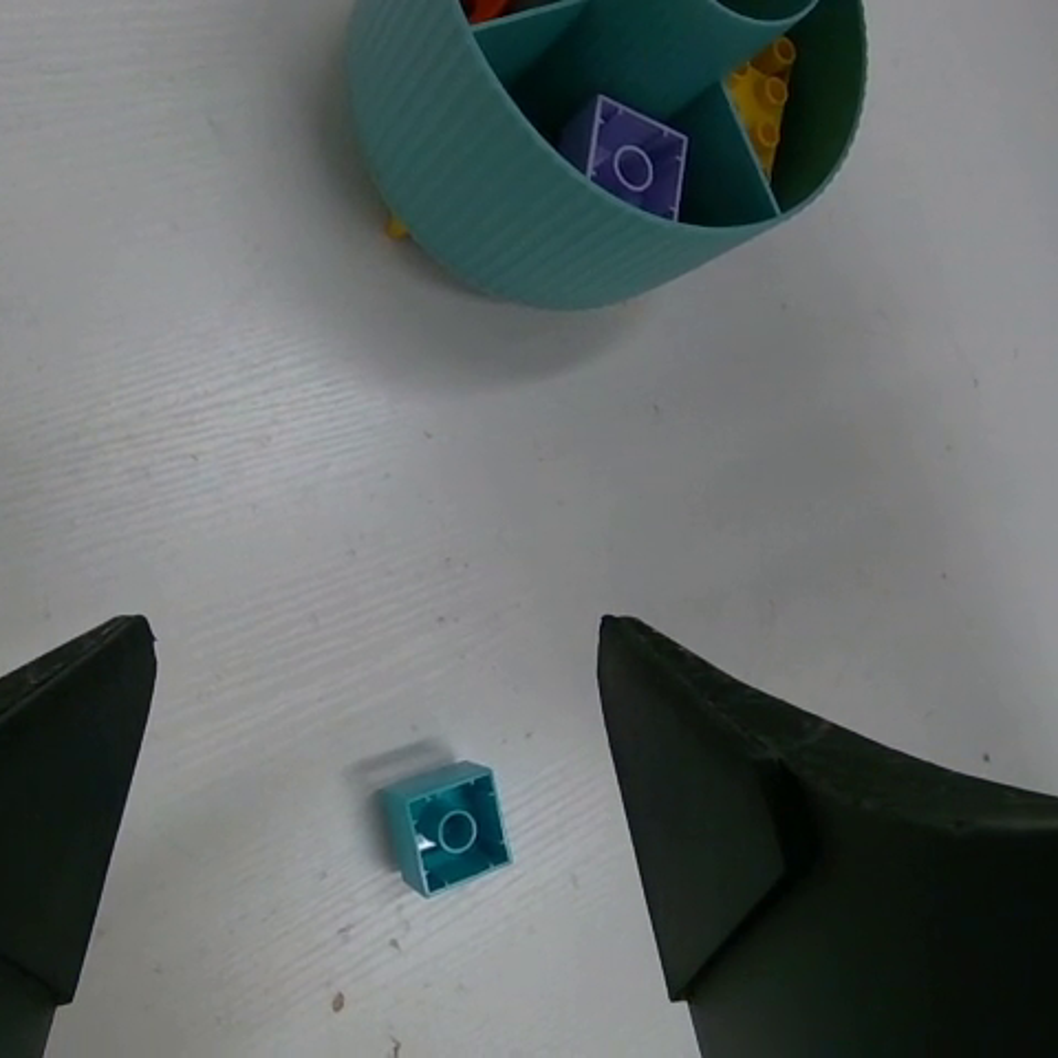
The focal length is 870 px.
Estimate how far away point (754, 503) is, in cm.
35.5
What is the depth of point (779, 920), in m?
0.078
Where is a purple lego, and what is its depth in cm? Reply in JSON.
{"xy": [620, 148], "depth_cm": 23.9}
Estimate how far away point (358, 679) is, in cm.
28.4
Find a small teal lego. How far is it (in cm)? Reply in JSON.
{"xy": [444, 814], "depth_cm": 27.0}
